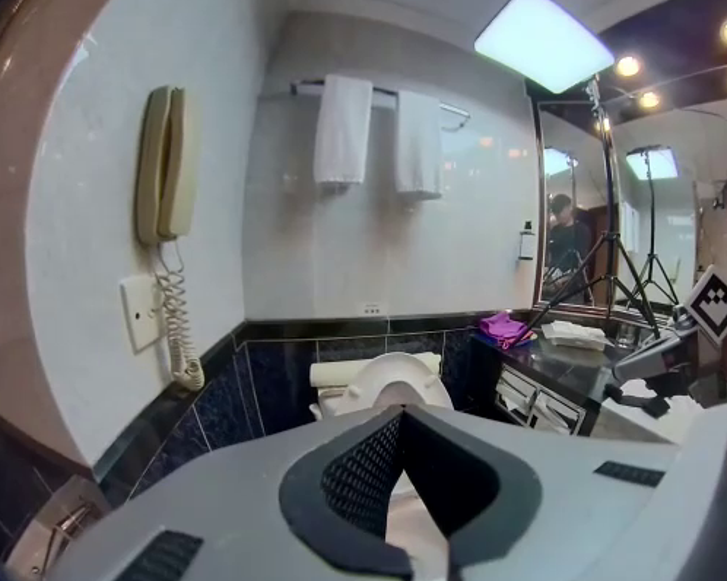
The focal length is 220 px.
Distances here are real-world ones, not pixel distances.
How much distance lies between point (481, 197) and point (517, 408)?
0.759 m

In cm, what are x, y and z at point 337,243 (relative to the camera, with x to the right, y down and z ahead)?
(-8.0, -14.5, 67.5)

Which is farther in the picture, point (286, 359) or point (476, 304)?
point (476, 304)

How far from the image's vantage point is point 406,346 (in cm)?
76.4

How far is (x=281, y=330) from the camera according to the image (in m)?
0.686

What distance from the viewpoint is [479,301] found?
2.585 feet

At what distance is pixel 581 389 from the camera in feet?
1.170

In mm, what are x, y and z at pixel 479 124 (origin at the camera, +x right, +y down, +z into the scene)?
(441, -677, 687)

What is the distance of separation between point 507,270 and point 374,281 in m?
0.563

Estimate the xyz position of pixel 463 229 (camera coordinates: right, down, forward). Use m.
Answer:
(0.359, -0.225, 0.734)

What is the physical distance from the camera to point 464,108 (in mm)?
668

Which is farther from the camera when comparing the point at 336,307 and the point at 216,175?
the point at 336,307

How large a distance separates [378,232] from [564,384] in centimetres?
69.1

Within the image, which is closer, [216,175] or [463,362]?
[216,175]

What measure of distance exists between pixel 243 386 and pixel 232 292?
279mm

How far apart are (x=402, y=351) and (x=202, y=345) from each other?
59.8 cm

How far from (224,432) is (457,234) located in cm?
91.0

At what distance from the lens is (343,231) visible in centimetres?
67.3

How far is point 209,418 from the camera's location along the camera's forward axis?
1.274 ft

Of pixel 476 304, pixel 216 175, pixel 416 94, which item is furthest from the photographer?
pixel 476 304

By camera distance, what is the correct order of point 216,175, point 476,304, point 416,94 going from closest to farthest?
point 216,175, point 416,94, point 476,304

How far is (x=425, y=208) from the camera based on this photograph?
0.701 meters

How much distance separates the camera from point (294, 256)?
662 mm
